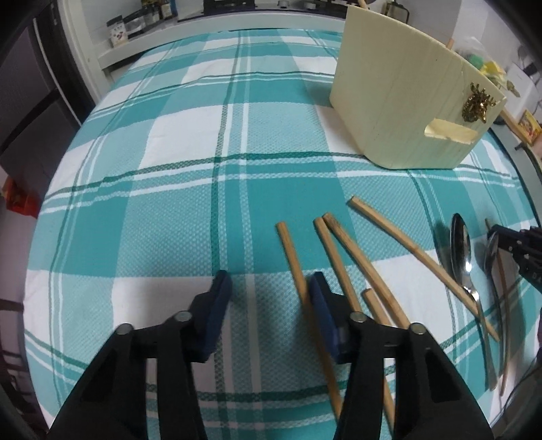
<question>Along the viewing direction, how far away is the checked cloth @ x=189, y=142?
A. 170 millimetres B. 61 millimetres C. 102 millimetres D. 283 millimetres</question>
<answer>A.</answer>
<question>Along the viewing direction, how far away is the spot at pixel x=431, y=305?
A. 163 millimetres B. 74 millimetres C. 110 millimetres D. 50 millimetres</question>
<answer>C.</answer>
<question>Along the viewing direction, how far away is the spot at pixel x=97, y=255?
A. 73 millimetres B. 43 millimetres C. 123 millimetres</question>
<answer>C.</answer>
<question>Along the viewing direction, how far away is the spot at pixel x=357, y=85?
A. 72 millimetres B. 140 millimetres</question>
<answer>B.</answer>
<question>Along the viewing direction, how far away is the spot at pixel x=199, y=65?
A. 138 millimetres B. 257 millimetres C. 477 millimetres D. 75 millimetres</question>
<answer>B.</answer>
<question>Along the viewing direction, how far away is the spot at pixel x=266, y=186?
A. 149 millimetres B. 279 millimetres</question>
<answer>A.</answer>
